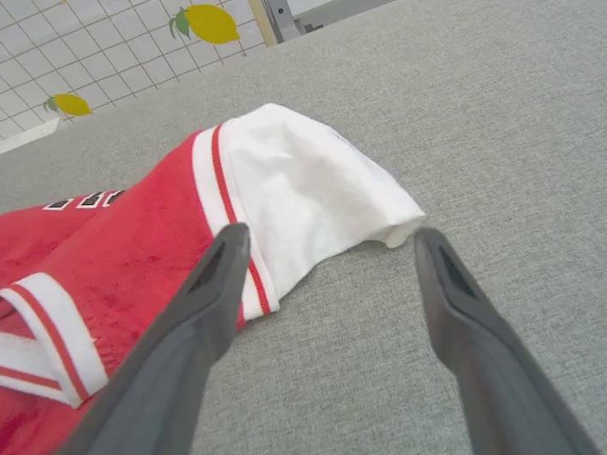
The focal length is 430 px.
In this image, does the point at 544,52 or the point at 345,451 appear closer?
the point at 345,451

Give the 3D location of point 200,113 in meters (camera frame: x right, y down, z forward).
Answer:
(-0.078, -0.088, 0.326)

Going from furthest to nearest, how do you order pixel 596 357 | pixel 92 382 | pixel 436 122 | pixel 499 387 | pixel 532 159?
pixel 436 122
pixel 532 159
pixel 92 382
pixel 596 357
pixel 499 387

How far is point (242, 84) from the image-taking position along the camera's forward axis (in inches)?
13.36

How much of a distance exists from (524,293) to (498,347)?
11.6 cm

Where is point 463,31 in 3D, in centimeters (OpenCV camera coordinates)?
(11.7, -14.3, 29.8)

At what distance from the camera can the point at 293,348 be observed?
0.19 metres

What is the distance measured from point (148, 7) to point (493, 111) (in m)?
0.74

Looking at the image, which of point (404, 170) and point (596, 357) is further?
point (404, 170)

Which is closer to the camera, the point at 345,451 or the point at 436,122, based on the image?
the point at 345,451

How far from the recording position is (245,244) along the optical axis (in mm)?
101

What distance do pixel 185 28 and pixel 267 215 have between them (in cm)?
73.9

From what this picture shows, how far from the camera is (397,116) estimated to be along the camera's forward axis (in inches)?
10.10

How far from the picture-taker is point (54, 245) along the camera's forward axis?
0.24 m

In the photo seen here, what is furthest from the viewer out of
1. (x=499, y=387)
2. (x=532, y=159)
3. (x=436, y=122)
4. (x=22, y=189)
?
(x=22, y=189)

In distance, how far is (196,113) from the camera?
0.33 metres

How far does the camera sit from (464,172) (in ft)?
0.71

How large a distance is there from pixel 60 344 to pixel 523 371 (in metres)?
0.17

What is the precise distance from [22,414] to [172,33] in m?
0.78

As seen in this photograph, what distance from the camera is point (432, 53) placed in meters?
0.29

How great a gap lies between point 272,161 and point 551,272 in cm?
13.3

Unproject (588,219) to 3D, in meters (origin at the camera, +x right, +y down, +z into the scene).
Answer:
(0.127, -0.004, 0.186)

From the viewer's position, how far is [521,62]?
259 mm
